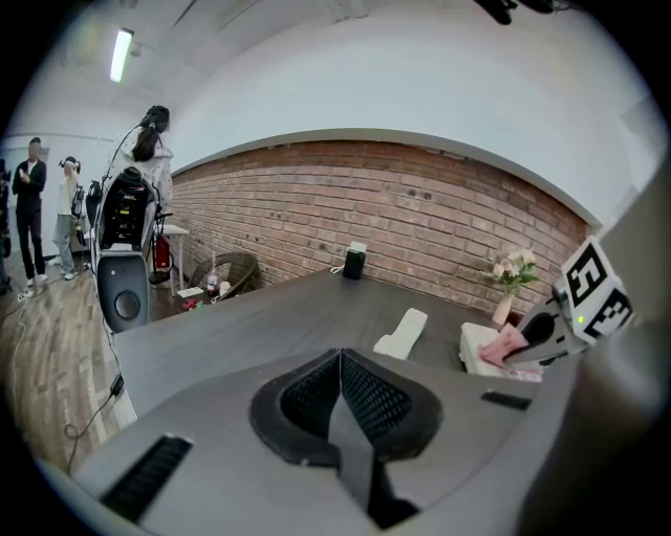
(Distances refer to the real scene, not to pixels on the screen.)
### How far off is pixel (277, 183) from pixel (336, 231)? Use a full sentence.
Pixel (336, 231) and pixel (277, 183) sit about 52.9 cm from each other.

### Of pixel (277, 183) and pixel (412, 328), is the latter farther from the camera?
No.

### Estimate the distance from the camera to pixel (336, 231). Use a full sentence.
Pixel (336, 231) lies at roughly 80.8 cm from the camera.

